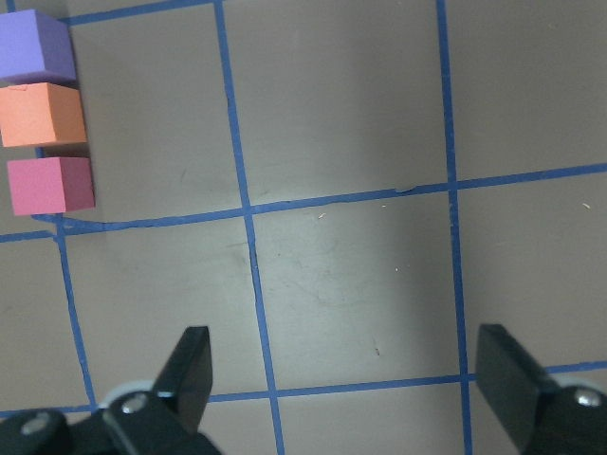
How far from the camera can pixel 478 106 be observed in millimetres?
490

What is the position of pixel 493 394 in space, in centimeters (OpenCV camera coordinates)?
(5.4, 5.0, 13.1)

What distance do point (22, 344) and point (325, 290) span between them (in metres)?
0.401

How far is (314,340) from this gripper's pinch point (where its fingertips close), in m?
0.404

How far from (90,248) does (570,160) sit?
1.876ft

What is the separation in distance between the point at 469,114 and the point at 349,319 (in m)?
0.276

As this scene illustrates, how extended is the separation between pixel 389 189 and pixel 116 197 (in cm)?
32.4

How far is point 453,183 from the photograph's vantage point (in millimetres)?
506

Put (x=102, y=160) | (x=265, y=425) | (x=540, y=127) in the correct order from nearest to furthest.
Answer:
(x=540, y=127), (x=102, y=160), (x=265, y=425)

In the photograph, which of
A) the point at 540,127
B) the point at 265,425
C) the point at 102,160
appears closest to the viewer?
the point at 540,127

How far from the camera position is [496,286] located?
1.721ft

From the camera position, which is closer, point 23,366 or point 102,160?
point 102,160

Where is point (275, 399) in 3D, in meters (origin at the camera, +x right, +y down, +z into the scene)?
(-0.046, 0.222, 0.566)

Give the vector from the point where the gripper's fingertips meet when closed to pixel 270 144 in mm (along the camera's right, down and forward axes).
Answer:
(-58, -132, 351)

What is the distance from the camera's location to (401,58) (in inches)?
19.13

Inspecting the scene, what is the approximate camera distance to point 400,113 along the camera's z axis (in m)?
0.496

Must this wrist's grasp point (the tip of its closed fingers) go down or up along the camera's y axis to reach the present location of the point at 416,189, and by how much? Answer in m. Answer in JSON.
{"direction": "up", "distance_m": 0.081}

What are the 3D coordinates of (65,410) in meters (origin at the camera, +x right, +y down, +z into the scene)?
(-0.326, 0.245, 0.586)

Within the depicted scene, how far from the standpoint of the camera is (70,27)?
500mm

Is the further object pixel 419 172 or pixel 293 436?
pixel 293 436

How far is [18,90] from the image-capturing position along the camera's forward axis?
0.456 meters

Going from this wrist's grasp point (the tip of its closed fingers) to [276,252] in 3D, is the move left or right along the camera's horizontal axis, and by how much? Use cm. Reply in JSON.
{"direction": "left", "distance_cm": 5.3}

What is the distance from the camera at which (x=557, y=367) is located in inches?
21.17

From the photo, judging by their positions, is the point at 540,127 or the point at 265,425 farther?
the point at 265,425

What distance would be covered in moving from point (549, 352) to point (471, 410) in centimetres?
11.9

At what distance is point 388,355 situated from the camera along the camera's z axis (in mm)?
547

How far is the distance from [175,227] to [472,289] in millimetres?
362
